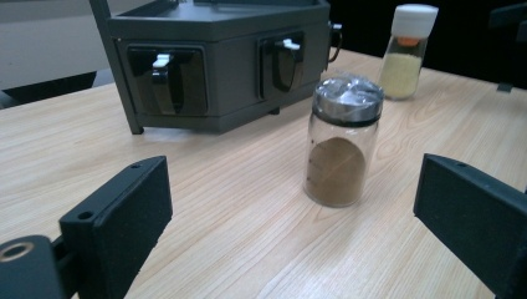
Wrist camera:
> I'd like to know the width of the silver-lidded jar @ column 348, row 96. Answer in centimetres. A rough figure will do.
6 cm
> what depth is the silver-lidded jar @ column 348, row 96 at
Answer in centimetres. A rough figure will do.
23 cm
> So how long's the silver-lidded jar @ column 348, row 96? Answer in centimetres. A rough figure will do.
13 cm
